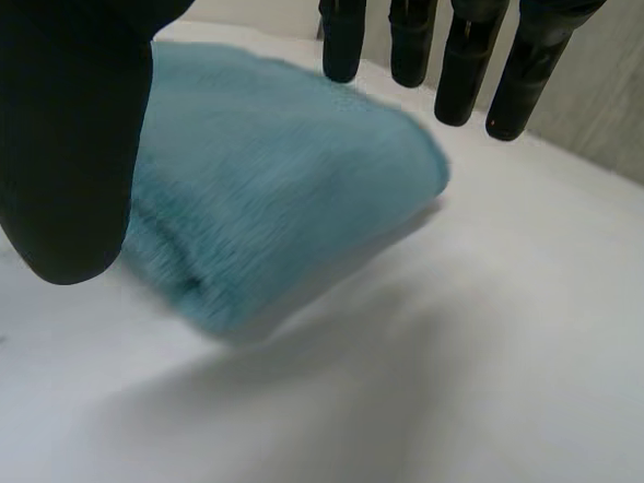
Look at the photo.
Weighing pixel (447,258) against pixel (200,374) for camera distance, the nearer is pixel (200,374).
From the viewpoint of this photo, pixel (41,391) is 5.7 inches away.
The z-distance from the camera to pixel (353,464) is 5.9 inches.
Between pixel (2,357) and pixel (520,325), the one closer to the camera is pixel (2,357).
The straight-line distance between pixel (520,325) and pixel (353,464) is 5.3 inches.
